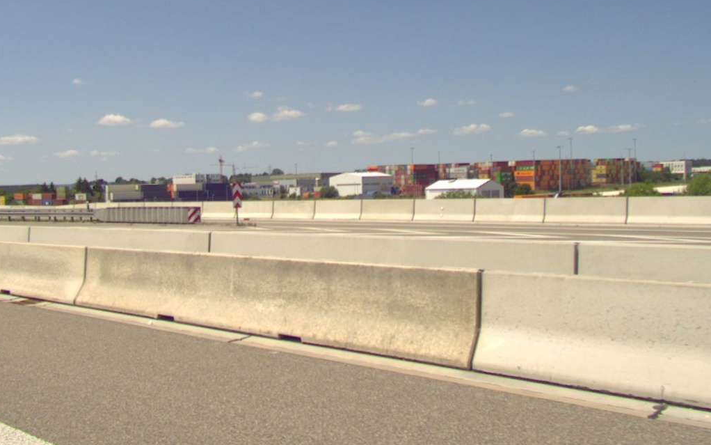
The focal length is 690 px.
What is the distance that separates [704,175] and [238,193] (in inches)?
2152

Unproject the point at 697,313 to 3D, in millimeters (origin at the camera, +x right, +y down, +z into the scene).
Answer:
(2362, 610, 5215)

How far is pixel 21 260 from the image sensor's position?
10.6 metres

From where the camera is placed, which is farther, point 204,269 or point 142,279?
point 142,279

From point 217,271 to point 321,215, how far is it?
108 ft

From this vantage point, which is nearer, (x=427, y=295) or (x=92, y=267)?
(x=427, y=295)

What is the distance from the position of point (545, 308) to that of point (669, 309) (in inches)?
35.0

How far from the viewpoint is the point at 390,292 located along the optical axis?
6.65 meters

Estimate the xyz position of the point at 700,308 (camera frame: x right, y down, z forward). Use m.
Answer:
(2.38, 0.58, 5.22)

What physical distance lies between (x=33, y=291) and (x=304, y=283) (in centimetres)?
524

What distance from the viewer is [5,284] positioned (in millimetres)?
10647

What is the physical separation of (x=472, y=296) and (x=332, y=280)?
1515mm

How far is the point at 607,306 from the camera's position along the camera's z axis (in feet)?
18.1

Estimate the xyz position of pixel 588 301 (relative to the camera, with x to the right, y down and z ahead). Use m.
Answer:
(1.77, 0.59, 5.66)

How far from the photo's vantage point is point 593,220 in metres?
31.1

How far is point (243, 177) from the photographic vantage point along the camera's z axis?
3413 centimetres

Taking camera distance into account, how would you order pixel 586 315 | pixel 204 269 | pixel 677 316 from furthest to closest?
pixel 204 269, pixel 586 315, pixel 677 316

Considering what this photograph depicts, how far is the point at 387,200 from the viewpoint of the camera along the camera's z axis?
39.9 m

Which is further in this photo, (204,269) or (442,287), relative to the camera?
(204,269)

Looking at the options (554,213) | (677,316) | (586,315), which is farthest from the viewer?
(554,213)

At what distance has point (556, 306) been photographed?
5.79 meters

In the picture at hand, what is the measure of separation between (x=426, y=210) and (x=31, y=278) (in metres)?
27.7

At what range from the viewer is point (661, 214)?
1162 inches
